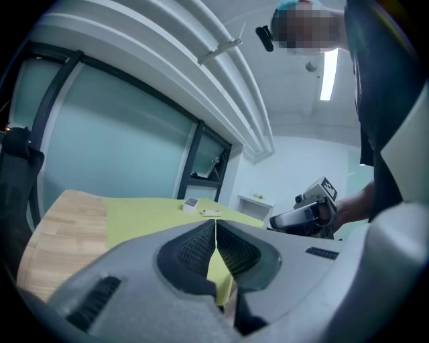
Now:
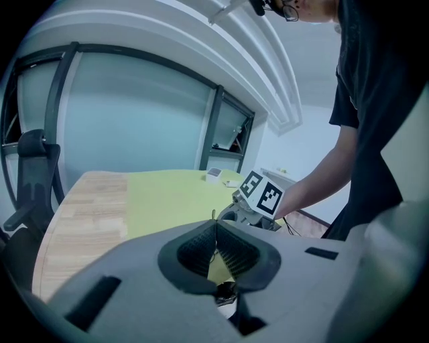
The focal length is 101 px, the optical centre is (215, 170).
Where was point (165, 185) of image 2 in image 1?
[144, 214]
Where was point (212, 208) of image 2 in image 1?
hidden
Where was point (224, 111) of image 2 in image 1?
[203, 143]
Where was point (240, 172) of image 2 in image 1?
[218, 200]
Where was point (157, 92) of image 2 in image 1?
[144, 120]
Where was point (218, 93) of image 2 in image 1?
[199, 127]
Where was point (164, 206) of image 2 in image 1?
[143, 234]
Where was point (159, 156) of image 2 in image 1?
[139, 182]
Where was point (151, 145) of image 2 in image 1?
[132, 170]
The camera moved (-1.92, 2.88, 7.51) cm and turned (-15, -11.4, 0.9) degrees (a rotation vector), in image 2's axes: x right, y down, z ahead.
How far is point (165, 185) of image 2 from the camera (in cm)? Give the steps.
Match in image 1: (144, 214)
Lens distortion: too large to triangulate
Depth ≈ 54.0 cm
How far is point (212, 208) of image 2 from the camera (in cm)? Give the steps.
Match in image 1: hidden, so can't triangulate
Depth ≈ 44.6 cm
